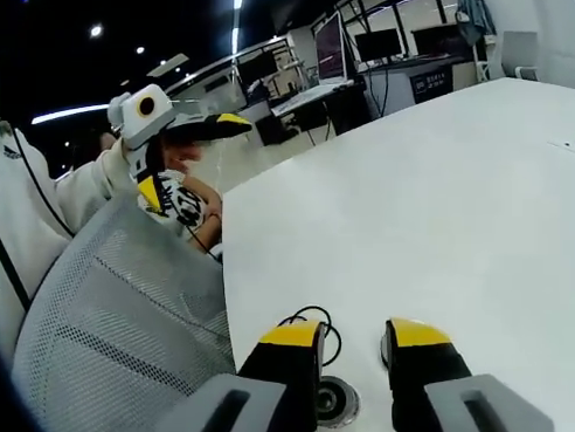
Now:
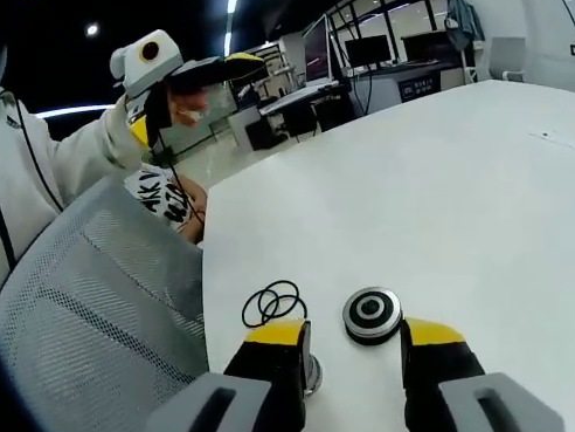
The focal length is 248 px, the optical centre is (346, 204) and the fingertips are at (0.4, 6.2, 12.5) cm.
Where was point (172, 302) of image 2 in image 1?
[194, 319]
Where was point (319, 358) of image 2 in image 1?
[355, 387]
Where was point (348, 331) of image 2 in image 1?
[382, 357]
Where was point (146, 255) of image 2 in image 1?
[164, 273]
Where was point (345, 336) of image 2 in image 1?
[379, 360]
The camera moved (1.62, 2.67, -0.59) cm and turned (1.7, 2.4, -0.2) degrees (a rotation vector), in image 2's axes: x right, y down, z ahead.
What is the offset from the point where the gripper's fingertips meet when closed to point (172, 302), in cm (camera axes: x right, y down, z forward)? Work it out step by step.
Match in image 1: (194, 319)
Lens distortion: too large to triangulate
Depth by eye ≈ 21.7 cm
Right of the camera ≈ -20.0 cm
Down from the camera ≈ 11.2 cm
Offset = (right, down, depth) − fingertips = (-20.0, 11.2, 21.7) − (0.4, 6.2, 12.5) = (-20.4, 5.0, 9.2) cm
Between the fingers? no
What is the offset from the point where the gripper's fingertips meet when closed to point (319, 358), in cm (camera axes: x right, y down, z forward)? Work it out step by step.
Match in image 1: (355, 387)
Lens distortion: too large to triangulate
Depth by eye ≈ 15.4 cm
Right of the camera ≈ -1.9 cm
Down from the camera ≈ 11.1 cm
Offset = (right, down, depth) − fingertips = (-1.9, 11.1, 15.4) − (0.4, 6.2, 12.5) = (-2.3, 4.9, 2.9) cm
Between the fingers? no
